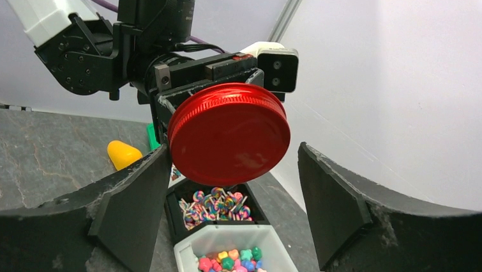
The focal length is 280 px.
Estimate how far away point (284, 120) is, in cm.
13.5
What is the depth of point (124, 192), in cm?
8.6
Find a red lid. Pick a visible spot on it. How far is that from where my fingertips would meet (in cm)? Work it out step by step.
Where the fingertips would meet: pixel (233, 150), depth ~ 15.0 cm
Red lid: pixel (229, 132), depth ~ 13.5 cm
Forward = object depth - fingertip depth = 13.5 - 15.0 = -1.5 cm
Right of the fingertips ~ -0.2 cm
Down from the fingertips ~ -1.0 cm
Total distance = sqrt(forward**2 + right**2 + down**2) = sqrt((-1.5)**2 + (-0.2)**2 + (-1.0)**2) = 1.8 cm
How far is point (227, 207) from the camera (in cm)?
57.1
